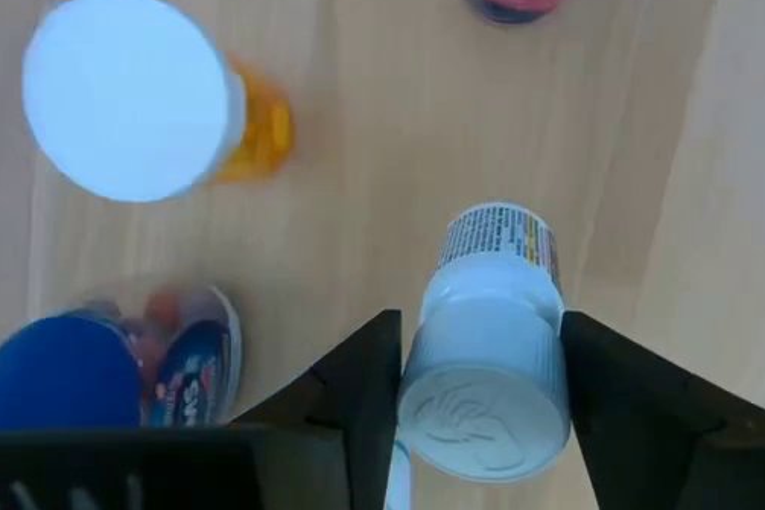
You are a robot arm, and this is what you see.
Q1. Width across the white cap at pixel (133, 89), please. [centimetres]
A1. That'd be about 4.6 cm.

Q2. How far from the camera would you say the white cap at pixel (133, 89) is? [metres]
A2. About 0.109 m.

